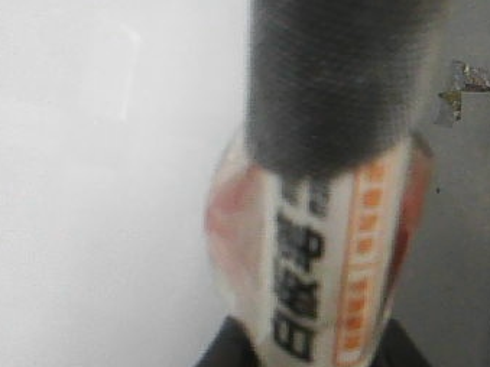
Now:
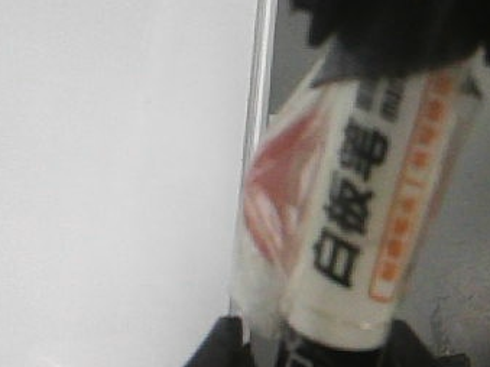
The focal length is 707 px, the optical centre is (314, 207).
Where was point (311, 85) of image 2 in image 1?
moved
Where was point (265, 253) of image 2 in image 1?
moved
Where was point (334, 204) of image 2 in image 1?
moved
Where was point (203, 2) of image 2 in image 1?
out of view
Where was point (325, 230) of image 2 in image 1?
moved
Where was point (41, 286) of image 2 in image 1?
out of view
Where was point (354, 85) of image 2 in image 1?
moved
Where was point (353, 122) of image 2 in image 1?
moved
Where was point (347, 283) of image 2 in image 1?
moved
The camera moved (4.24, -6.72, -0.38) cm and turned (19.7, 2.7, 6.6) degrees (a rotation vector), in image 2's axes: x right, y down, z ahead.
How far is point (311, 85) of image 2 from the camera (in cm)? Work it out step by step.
In image 1: it moved, so can't triangulate
Depth ≈ 10.0 cm
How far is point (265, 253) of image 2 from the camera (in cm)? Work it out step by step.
In image 1: it moved, so can't triangulate
Depth ≈ 11.1 cm
